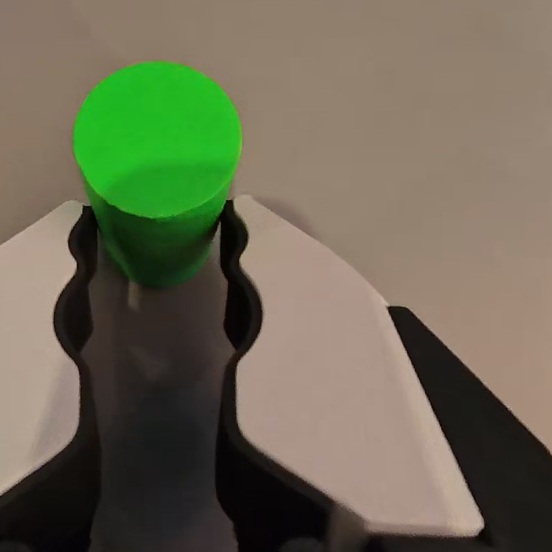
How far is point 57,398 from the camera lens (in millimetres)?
75

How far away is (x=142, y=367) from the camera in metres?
0.151

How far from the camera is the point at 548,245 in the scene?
0.176 m

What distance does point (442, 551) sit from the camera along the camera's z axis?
2.68 inches

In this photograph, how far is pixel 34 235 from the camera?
10.5 cm

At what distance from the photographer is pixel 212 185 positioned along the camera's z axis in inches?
3.98

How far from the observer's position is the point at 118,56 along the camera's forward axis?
0.171m
